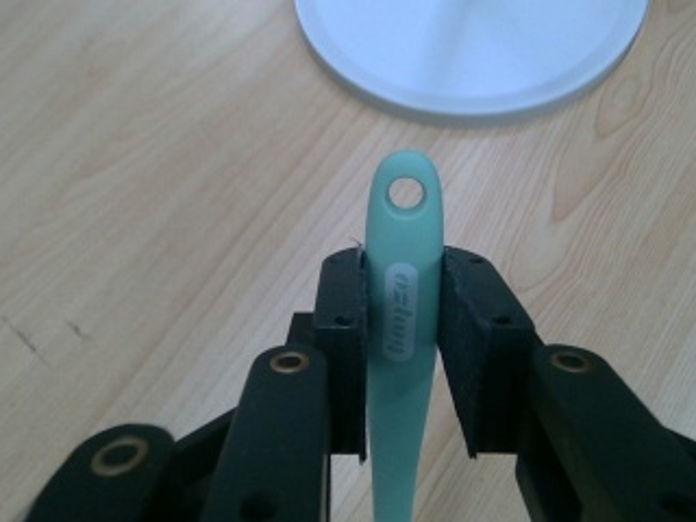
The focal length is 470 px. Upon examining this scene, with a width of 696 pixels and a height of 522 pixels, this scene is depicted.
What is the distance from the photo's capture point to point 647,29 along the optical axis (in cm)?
26.4

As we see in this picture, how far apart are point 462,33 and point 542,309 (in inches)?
6.35

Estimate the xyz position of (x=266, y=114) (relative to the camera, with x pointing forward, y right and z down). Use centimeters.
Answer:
(27.0, -4.6, -8.4)

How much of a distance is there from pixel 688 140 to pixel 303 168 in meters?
0.20

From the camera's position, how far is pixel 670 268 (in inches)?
8.66

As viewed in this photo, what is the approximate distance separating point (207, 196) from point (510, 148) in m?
0.16

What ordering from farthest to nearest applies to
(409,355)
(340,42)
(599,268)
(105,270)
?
1. (340,42)
2. (105,270)
3. (599,268)
4. (409,355)

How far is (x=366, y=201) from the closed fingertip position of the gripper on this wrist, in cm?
13.9

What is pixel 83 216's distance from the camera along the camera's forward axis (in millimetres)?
260

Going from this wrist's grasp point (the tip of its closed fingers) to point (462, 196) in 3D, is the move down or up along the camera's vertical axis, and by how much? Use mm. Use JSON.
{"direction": "up", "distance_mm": 41}

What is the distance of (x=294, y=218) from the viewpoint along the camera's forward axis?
24.7cm

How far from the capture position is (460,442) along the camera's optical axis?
0.671 feet

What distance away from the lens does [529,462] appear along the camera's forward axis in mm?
71

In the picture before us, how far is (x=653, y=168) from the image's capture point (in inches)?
9.33

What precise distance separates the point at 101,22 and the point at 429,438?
1.049ft

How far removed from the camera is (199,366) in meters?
0.23

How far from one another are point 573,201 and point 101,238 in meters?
0.25

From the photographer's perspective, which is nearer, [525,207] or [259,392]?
[259,392]

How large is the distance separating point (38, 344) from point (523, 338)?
24.8cm

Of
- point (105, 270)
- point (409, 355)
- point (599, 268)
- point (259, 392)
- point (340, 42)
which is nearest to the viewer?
point (259, 392)

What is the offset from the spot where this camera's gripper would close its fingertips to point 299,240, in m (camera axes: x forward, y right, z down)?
(0.130, -0.036, -0.018)

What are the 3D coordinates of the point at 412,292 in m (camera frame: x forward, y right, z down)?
(0.096, 0.013, 0.006)

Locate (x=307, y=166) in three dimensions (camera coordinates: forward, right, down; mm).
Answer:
(257, -22, -51)

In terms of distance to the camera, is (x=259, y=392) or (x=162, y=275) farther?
(x=162, y=275)

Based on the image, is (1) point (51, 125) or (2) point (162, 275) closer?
(2) point (162, 275)

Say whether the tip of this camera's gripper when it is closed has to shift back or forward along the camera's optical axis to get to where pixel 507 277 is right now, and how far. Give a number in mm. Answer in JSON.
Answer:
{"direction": "forward", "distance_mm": 114}

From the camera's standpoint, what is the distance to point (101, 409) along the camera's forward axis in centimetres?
22.4
